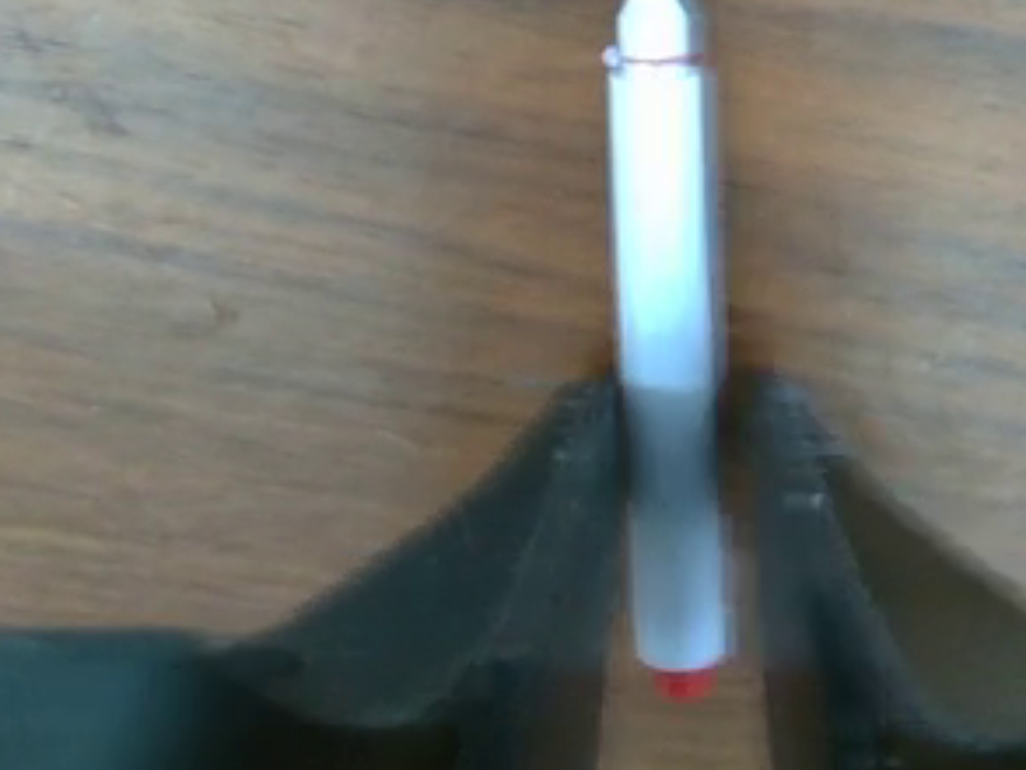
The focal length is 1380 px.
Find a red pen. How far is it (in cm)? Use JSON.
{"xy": [663, 204], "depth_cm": 13.8}
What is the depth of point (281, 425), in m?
0.151
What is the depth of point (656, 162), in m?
0.137
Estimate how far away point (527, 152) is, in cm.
14.2
